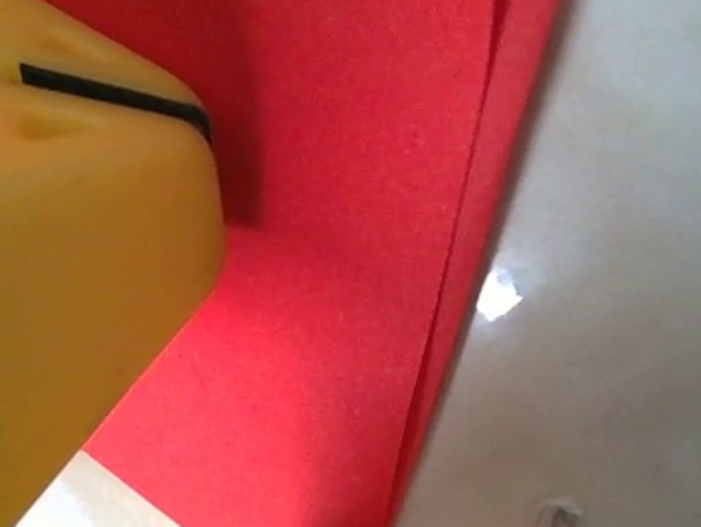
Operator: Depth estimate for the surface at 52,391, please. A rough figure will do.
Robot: Roughly 6 centimeters
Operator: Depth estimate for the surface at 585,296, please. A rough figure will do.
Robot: Roughly 6 centimeters
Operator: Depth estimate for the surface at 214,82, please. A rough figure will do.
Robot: Roughly 7 centimeters
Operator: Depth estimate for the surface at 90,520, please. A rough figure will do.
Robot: Roughly 12 centimeters
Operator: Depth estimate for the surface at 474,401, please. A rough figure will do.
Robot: Roughly 7 centimeters
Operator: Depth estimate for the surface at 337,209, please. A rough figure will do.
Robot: Roughly 7 centimeters
